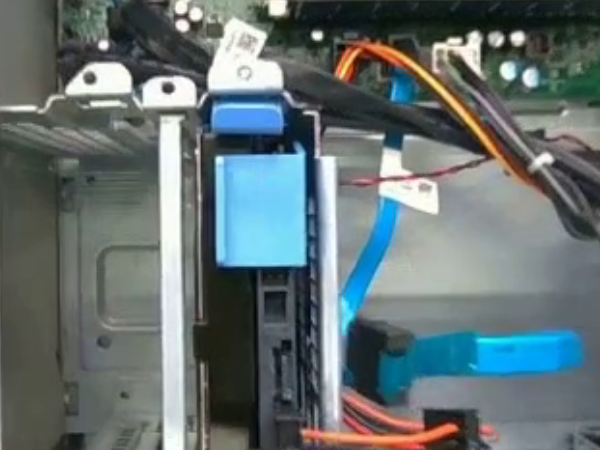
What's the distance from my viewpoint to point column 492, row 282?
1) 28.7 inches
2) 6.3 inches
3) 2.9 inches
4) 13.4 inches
4)
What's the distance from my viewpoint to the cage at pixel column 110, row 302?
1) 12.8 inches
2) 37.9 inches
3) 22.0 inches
1)
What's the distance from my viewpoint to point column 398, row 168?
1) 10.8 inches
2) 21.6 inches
1)
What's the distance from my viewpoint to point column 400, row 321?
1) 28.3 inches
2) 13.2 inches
2)
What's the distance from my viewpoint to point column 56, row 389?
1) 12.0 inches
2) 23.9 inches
1)
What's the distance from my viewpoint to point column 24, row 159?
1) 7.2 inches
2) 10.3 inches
2)
